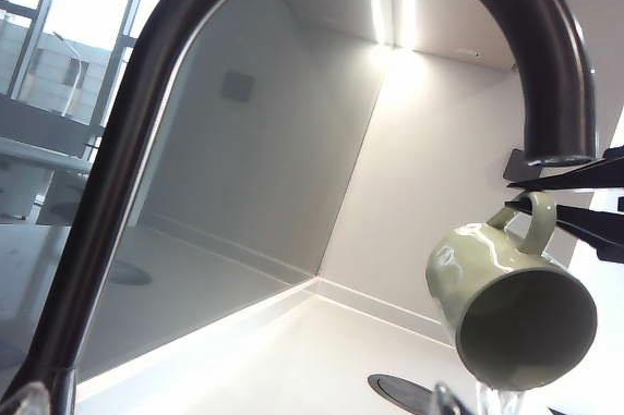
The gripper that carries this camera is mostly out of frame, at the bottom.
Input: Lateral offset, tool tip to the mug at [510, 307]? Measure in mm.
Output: 176 millimetres to the right, roughly.
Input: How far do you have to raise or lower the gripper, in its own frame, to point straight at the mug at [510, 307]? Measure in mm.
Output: It's 169 millimetres down.
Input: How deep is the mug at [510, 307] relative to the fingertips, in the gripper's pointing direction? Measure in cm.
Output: 22.6 centimetres more.
